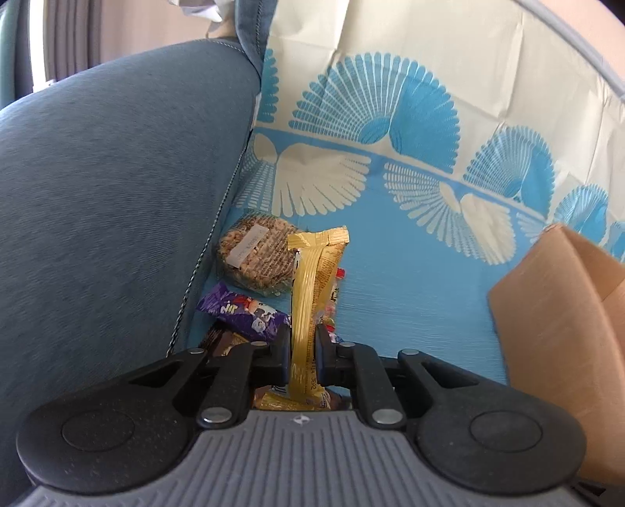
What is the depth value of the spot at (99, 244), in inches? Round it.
Somewhere near 4 in.

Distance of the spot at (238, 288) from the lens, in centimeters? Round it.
That's 25 cm.

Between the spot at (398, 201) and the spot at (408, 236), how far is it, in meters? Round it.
Straight line: 0.07 m.

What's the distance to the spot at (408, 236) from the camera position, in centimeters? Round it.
I'd say 35 cm.

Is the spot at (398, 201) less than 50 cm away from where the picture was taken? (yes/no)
Yes

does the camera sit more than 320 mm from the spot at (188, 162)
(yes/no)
No

